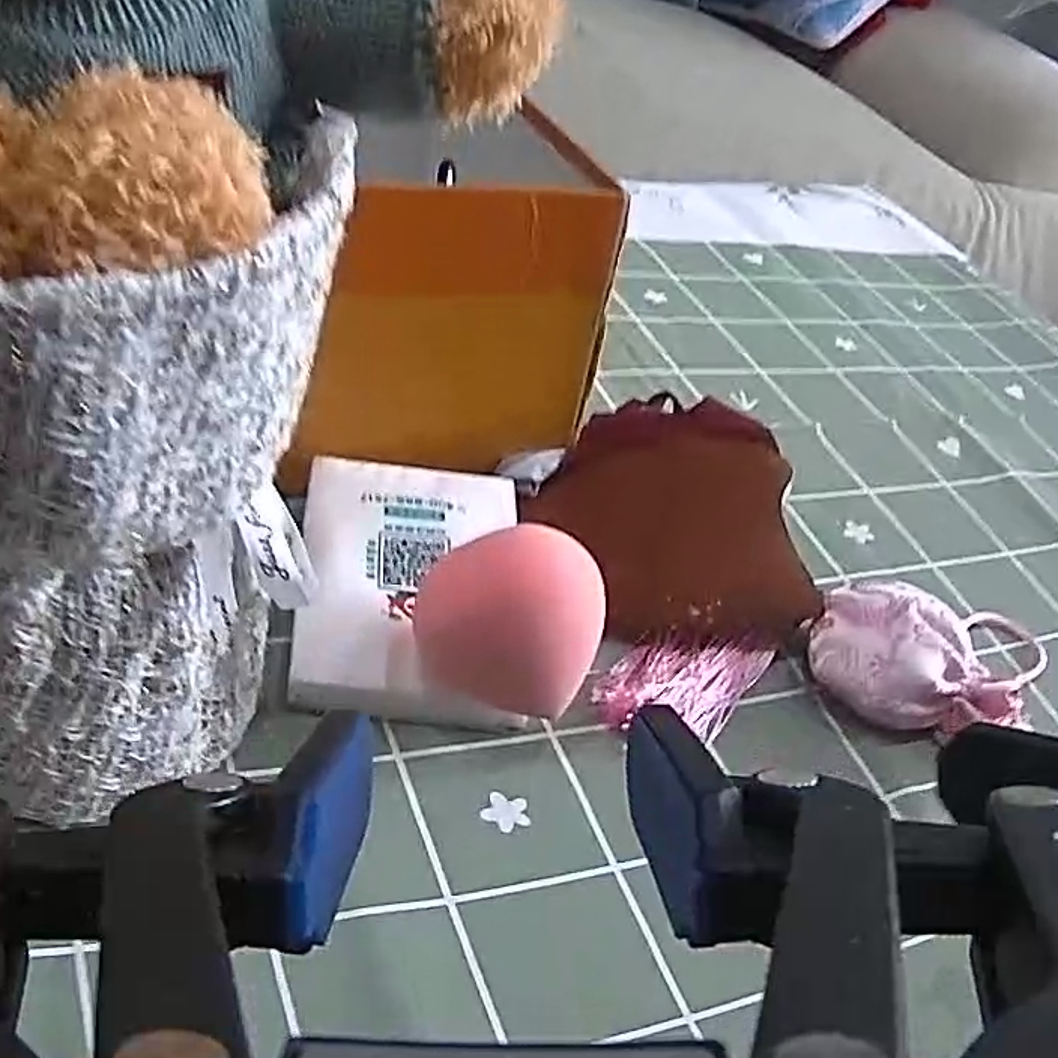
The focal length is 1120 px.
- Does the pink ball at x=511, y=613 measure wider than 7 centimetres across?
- No.
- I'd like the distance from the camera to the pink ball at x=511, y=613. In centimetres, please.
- That's 29.5 centimetres.
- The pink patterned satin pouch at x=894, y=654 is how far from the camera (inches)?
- Close to 13.2 inches.
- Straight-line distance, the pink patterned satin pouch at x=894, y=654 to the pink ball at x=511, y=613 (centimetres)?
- approx 13.0 centimetres
